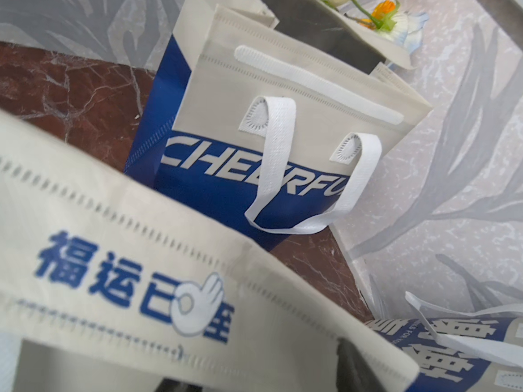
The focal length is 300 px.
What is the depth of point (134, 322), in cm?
7.3
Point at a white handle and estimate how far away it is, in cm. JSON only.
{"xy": [509, 355], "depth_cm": 22.7}
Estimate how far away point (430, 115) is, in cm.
45.7
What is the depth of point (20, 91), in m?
0.349
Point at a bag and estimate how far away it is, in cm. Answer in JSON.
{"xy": [279, 107], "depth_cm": 20.4}
